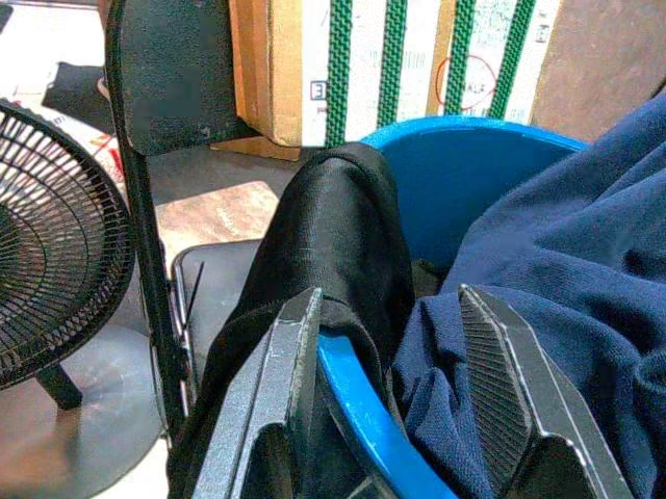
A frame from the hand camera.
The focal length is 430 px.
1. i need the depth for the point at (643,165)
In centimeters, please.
24.5 cm
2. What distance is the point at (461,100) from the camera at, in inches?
13.2 in
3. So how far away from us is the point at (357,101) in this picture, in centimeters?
29.9 cm
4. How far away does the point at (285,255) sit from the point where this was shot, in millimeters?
181 mm
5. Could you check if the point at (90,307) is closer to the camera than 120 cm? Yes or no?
Yes
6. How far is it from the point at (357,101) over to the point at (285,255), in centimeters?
16.3 cm
